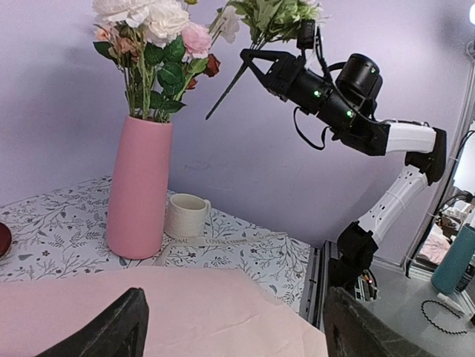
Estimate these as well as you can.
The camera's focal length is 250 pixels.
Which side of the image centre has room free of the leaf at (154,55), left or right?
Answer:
right
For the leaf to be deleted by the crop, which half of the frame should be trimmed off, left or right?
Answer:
left
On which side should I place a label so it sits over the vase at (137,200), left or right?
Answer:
left
